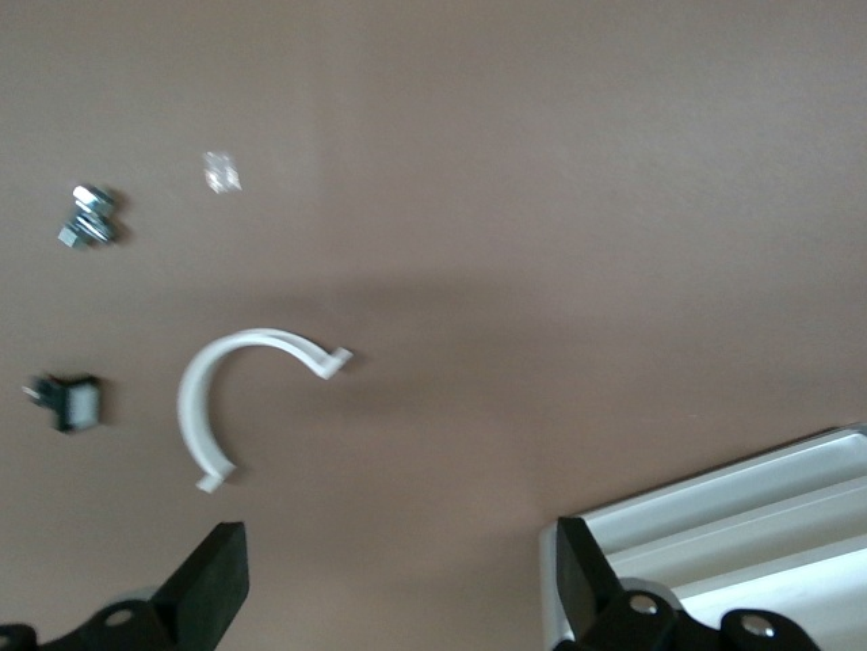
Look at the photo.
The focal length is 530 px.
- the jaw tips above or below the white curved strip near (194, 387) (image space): below
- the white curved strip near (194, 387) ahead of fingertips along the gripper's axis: 12.5 in
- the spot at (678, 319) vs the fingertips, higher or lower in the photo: higher
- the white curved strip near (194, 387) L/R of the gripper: left
